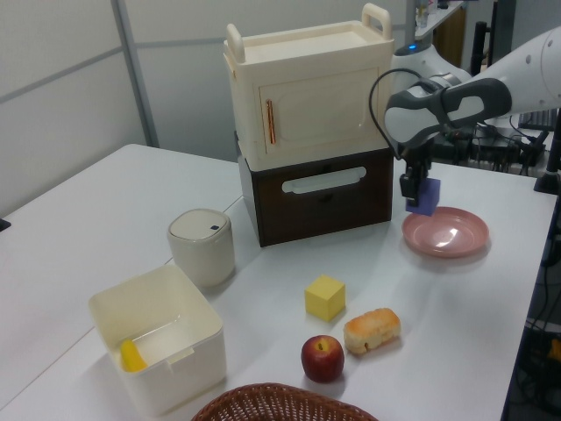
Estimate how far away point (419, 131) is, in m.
0.909
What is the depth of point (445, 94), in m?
0.836
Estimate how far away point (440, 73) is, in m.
0.954
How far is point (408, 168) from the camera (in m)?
1.129
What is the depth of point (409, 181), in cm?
111.1
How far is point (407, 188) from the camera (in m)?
1.132
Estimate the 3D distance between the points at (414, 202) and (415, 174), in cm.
6.9
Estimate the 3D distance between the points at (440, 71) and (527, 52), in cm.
22.0
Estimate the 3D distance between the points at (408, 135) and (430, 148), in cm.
20.0
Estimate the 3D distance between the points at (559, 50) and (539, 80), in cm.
4.8
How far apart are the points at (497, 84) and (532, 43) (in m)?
0.070
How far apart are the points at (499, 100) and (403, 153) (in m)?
0.352
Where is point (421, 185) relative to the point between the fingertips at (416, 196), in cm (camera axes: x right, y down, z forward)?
1.2, -2.6, 0.9
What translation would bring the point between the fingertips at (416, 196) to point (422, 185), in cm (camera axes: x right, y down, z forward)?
1.6, -2.6, 0.6
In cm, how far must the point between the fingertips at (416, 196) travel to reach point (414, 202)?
4.2
